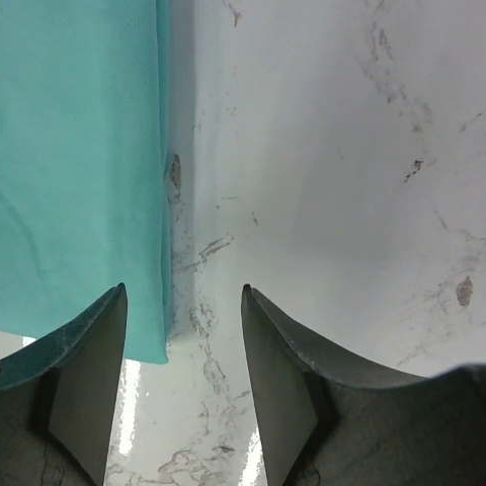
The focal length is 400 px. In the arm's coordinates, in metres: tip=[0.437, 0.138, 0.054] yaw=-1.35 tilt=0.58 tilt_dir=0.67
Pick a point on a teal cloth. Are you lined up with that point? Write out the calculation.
Teal cloth: pixel (17, 111)
Going straight down, the gripper lands at: (205, 261)
Error right in the image ≈ -0.082 m
Error up in the image ≈ 0.067 m
Image right, in the arm's axes = (cos(yaw), sin(yaw)) = (cos(-1.35), sin(-1.35)) = (0.219, -0.976)
Image up, in the arm's axes = (-sin(yaw), cos(yaw)) = (0.976, 0.219)
Move = error right × image right + error up × image up = -0.082 × (0.219, -0.976) + 0.067 × (0.976, 0.219) = (0.047, 0.095) m
Goal = tip + move = (0.437, 0.138) + (0.047, 0.095) = (0.484, 0.233) m
Distance to move = √(0.047² + 0.095²) = 0.106 m
Lined up (within 0.02 m)? 0.106 ≥ 0.02, so no
